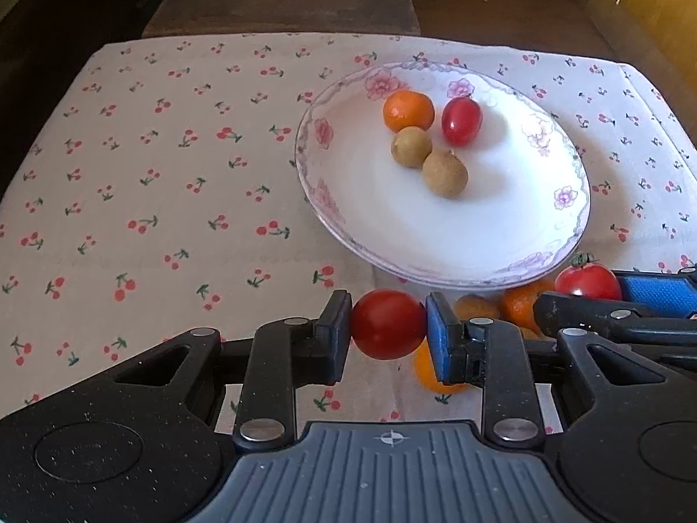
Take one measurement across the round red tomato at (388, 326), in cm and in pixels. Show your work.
Real size ≈ 2.3 cm
Edges: (388, 289), (388, 359)
Size in the image = 359 − 289 = 70 px
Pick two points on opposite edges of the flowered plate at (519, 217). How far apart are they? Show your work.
Real size ≈ 17.9 cm
Edges: (299, 127), (585, 225)
Size in the image = √((585 − 299)² + (225 − 127)²) = 302 px
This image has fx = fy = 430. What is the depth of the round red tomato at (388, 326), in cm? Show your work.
Depth = focal length × real size ÷ size in the image = 430 × 2.3 ÷ 70 = 14.1 cm
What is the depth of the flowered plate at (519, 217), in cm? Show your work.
Depth = focal length × real size ÷ size in the image = 430 × 17.9 ÷ 302 = 25.5 cm
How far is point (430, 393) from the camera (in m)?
0.20
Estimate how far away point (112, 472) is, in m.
0.04
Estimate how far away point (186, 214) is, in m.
0.24
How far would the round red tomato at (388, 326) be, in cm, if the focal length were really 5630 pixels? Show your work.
Depth = focal length × real size ÷ size in the image = 5630 × 2.3 ÷ 70 = 185.0 cm
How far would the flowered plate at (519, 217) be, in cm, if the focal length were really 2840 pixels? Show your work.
Depth = focal length × real size ÷ size in the image = 2840 × 17.9 ÷ 302 = 168.3 cm
